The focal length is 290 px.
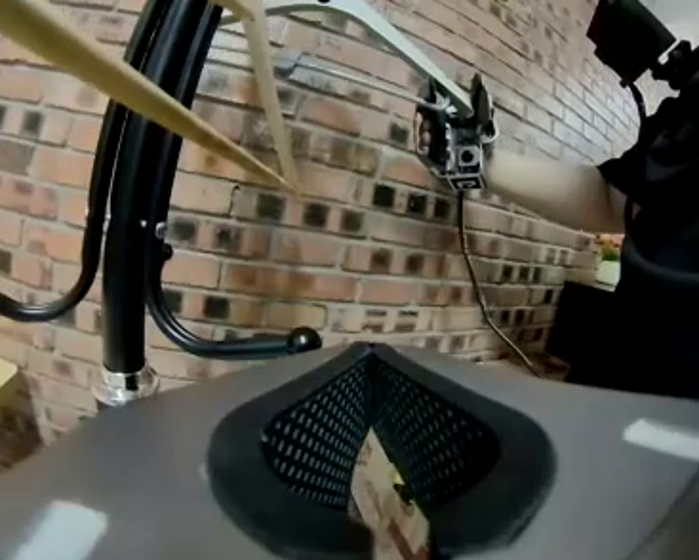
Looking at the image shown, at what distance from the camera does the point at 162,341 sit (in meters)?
0.46

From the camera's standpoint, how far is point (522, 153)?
0.59 metres

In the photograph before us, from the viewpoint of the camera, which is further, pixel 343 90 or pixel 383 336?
pixel 383 336

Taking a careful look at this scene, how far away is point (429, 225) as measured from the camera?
21.96 inches

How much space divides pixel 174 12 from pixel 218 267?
0.38 meters

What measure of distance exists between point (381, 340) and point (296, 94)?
19.43 inches

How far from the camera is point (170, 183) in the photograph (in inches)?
6.51

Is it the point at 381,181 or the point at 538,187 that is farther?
the point at 381,181

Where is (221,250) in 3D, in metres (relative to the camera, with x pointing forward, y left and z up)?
(0.448, 0.207, 0.041)

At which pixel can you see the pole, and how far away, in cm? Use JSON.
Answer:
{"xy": [139, 157], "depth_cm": 15.1}

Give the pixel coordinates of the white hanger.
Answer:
(372, 23)

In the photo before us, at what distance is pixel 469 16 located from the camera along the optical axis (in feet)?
1.45

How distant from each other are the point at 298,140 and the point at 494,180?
33.0cm

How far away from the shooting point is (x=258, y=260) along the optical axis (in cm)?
47.1

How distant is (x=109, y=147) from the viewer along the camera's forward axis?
14.1 centimetres

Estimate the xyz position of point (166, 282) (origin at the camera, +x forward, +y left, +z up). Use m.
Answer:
(0.436, 0.296, -0.017)

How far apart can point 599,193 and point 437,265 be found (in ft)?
1.10

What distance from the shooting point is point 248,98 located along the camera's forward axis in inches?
15.09

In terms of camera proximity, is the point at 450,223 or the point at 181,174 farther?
the point at 450,223
